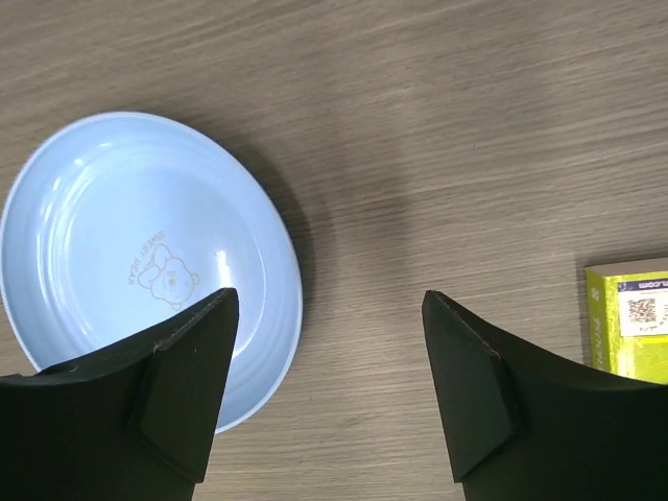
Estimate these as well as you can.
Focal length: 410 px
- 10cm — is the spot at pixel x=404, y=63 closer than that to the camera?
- No.
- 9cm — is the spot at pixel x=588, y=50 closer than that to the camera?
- No.
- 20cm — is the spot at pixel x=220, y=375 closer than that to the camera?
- Yes.
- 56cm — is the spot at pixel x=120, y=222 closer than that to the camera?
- Yes.
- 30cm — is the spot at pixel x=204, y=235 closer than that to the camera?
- Yes.
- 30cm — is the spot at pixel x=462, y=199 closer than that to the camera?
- Yes.
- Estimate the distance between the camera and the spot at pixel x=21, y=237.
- 25.2cm.
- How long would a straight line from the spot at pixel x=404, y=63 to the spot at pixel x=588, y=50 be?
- 9.0cm.
